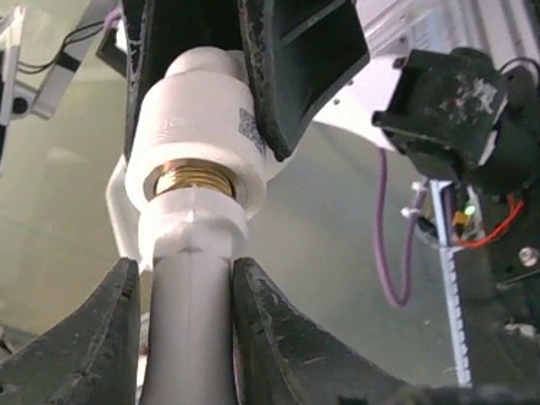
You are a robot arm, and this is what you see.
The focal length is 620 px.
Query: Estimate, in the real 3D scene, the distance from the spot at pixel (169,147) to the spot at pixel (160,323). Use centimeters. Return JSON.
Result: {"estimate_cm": 4.9}
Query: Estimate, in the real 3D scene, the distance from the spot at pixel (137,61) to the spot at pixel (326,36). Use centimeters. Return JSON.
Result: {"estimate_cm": 6.5}
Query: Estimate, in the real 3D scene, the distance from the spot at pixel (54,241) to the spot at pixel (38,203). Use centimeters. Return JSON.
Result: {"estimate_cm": 17.9}
